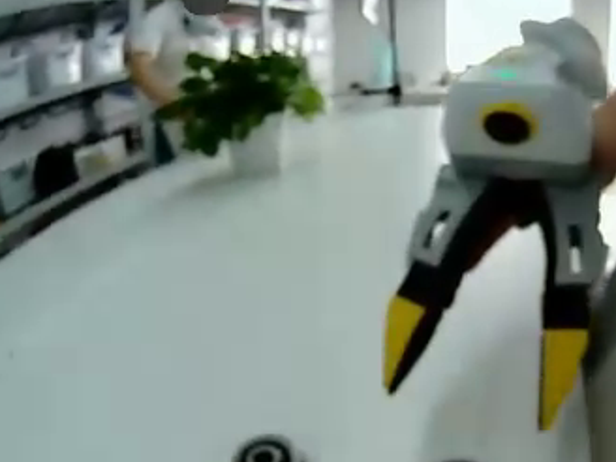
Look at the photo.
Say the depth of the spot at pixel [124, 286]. about 48.3 cm
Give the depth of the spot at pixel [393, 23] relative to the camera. about 194.4 cm
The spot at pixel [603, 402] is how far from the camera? about 20.0 cm
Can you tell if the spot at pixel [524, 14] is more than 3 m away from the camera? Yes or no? yes
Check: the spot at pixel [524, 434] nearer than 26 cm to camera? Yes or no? yes
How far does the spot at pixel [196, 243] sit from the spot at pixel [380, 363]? about 37.1 cm
